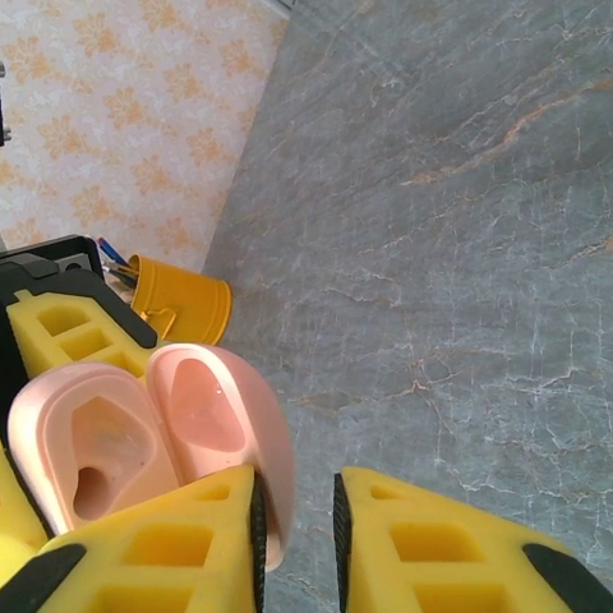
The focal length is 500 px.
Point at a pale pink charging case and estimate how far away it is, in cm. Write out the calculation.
Position in the image: (100, 446)
Opposite edges: (10, 419), (293, 467)
Size in the image = sqrt((293 - 10)**2 + (467 - 419)**2) = 287 px
Physical size ~ 5.0 cm
Depth = focal length * physical size / size in the image = 500 * 5.0 / 287 = 8.7 cm
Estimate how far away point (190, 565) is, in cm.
7.2
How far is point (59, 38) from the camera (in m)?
0.63
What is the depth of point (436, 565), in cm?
6.0
